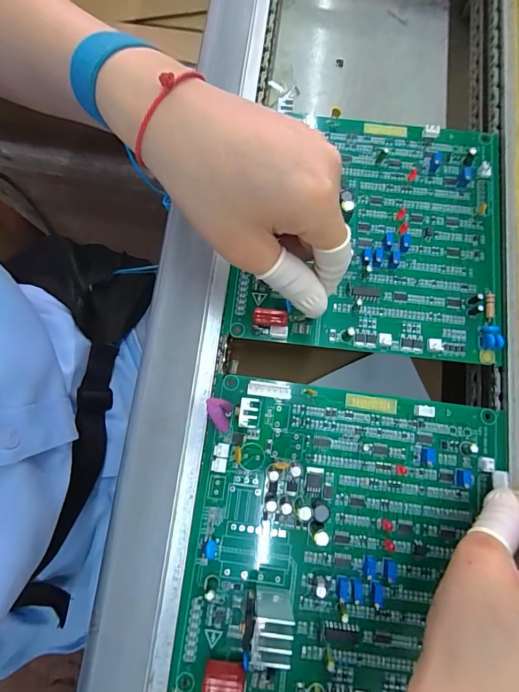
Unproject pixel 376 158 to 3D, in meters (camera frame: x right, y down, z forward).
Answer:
(0.087, -0.140, 0.276)

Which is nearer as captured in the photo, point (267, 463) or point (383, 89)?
point (267, 463)

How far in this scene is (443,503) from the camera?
0.787ft

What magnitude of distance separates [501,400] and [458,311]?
0.066m

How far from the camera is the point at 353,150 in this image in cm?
28.1

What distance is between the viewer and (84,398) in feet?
1.104

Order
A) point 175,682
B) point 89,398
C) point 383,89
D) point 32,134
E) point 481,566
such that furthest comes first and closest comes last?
point 32,134 → point 383,89 → point 89,398 → point 175,682 → point 481,566

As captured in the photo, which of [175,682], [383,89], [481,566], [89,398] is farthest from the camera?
[383,89]

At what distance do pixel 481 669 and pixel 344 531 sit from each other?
0.091 metres

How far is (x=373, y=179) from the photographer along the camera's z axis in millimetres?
276

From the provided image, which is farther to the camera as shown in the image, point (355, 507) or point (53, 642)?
point (53, 642)

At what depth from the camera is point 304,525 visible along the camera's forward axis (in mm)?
238

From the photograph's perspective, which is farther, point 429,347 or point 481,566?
point 429,347

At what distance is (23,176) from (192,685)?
2.199ft

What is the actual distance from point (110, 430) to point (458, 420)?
28.3cm

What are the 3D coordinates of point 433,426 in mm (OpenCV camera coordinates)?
(113, 52, 247)

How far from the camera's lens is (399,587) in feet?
0.765

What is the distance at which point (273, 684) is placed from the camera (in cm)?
22.8

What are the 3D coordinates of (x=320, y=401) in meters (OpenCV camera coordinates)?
(0.040, 0.036, 0.252)

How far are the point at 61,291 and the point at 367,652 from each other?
386mm

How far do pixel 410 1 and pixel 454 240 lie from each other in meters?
0.366

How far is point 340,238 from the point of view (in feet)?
0.575

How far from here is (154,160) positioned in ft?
0.537
